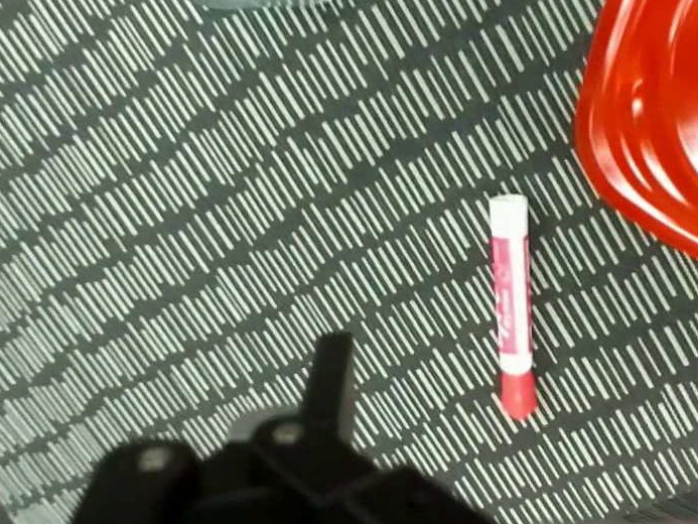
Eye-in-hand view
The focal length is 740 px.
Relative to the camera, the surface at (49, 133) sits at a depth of 419 millimetres.
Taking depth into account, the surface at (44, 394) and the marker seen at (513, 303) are 302 millimetres apart.
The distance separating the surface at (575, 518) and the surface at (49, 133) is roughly 365 millimetres.
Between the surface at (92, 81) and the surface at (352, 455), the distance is 346 millimetres.
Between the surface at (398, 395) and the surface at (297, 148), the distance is 148 millimetres.
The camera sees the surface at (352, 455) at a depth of 109 millimetres.
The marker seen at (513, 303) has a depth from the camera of 364 millimetres.
